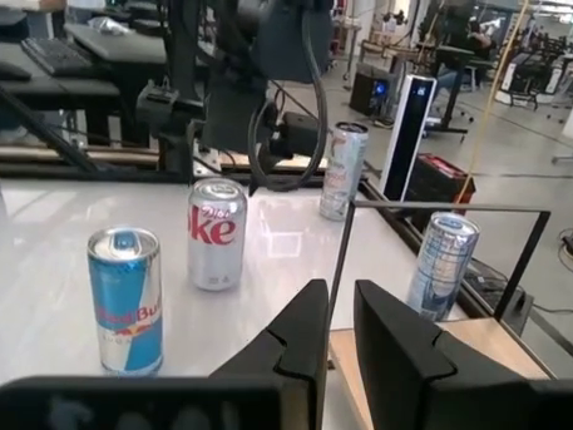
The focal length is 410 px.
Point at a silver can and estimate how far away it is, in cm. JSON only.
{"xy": [218, 204], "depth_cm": 42.9}
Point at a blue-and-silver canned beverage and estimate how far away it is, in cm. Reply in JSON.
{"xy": [120, 246], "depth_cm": 30.8}
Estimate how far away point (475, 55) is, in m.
4.43
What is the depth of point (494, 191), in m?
3.38
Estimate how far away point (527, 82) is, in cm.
494.3
